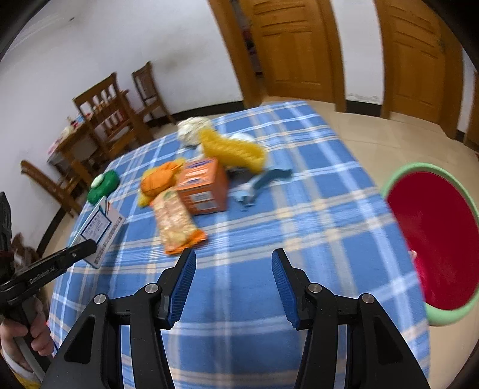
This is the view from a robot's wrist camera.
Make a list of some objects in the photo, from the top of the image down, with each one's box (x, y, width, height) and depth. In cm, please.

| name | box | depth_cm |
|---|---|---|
| wooden chair | [132, 61, 44, 63] | 169.9 |
| wooden chair | [73, 72, 80, 88] | 105.9 |
| white crumpled ball | [178, 117, 36, 29] | 30.3 |
| yellow corn toy | [199, 129, 67, 45] | 17.9 |
| orange box | [175, 158, 53, 57] | 17.5 |
| orange plush toy | [138, 158, 48, 49] | 23.7 |
| green plush toy | [87, 170, 33, 35] | 32.1 |
| orange snack package | [151, 188, 56, 66] | 18.5 |

